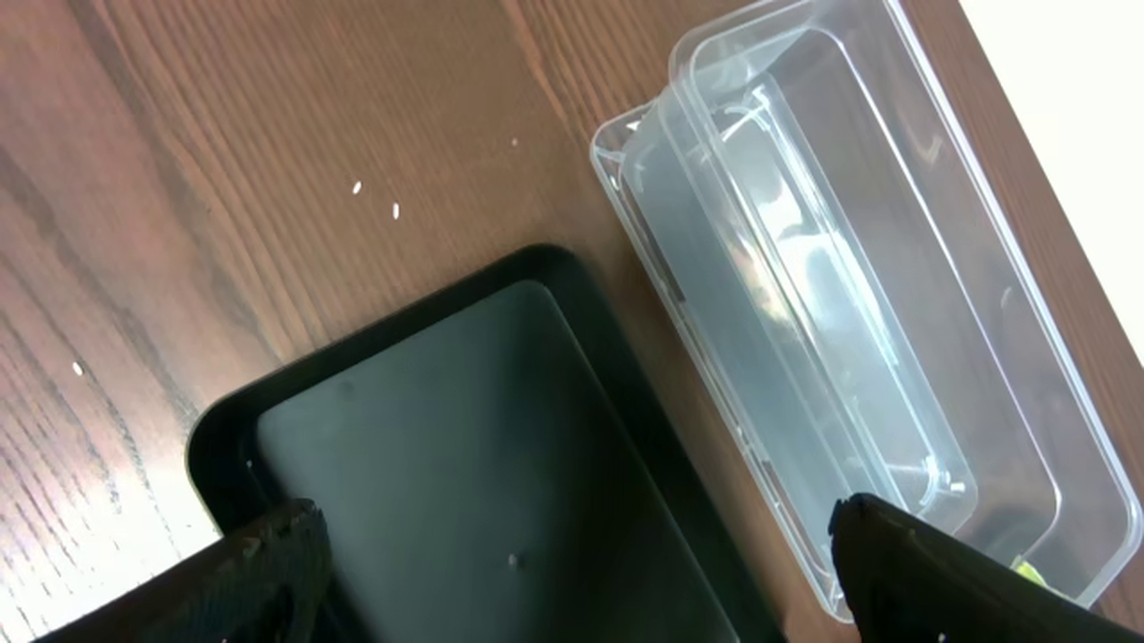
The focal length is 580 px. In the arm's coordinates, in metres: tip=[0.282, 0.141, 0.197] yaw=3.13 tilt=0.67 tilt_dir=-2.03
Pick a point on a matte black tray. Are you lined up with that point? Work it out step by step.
Matte black tray: pixel (467, 429)
Going straight down, the gripper lands at: (437, 442)
Gap right in the image ≈ 0.015 m
Gap up in the image ≈ 0.007 m
Image right, in the arm's axes = (cos(yaw), sin(yaw)) = (cos(3.13), sin(3.13)) = (-1.000, 0.012)
Image up, in the arm's axes = (-sin(yaw), cos(yaw)) = (-0.012, -1.000)
Move = gap right * image right + gap up * image up = 0.015 * (-1.000, 0.012) + 0.007 * (-0.012, -1.000) = (-0.015, -0.007) m
Target = tip + move = (0.282, 0.141) + (-0.015, -0.007) = (0.267, 0.134) m
Length of the move = sqrt((-0.015)^2 + (-0.007)^2) = 0.017 m
Lined up (within 0.02 m)? 0.017 < 0.02, so yes
